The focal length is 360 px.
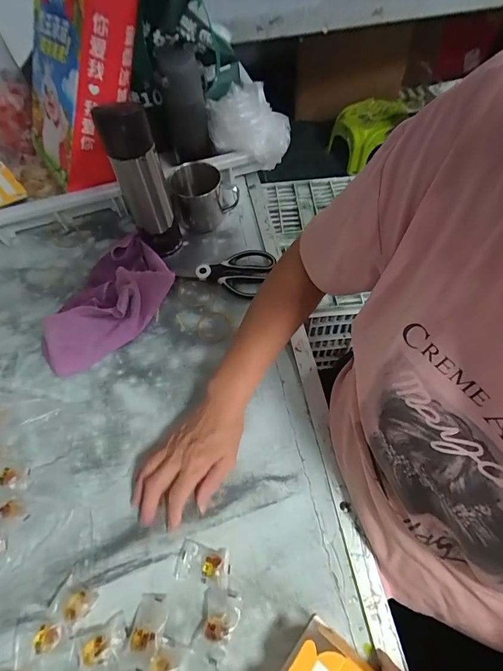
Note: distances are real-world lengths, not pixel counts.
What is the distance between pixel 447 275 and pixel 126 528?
40.6 centimetres

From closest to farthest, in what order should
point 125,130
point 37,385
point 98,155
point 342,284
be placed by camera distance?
1. point 342,284
2. point 125,130
3. point 37,385
4. point 98,155

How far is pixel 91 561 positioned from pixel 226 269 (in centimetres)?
41.1

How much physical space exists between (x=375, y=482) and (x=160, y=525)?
0.235 m

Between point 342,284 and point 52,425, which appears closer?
point 342,284

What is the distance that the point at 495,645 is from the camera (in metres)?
0.340

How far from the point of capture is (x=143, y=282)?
543 millimetres

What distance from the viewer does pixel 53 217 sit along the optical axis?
0.642 metres

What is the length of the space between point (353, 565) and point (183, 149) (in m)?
0.709

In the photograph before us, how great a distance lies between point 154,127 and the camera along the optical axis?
23.32 inches

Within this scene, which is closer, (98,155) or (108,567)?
(108,567)

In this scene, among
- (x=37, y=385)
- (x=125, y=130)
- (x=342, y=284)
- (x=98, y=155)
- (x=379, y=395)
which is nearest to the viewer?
(x=379, y=395)

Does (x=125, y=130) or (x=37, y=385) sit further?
(x=37, y=385)

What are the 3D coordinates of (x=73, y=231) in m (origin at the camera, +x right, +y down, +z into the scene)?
(-0.319, -0.186, 0.643)

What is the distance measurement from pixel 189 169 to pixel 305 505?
0.535 meters

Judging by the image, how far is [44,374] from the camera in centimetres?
51.5

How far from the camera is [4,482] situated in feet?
1.383

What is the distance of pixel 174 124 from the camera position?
0.596m

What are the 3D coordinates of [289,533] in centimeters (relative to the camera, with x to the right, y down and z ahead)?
(4.1, 21.6, 39.2)

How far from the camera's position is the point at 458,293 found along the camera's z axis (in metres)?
0.245

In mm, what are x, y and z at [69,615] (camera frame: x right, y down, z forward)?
(-178, 274, 352)

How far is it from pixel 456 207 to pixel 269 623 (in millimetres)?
404

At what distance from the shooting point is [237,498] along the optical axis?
40.9 cm
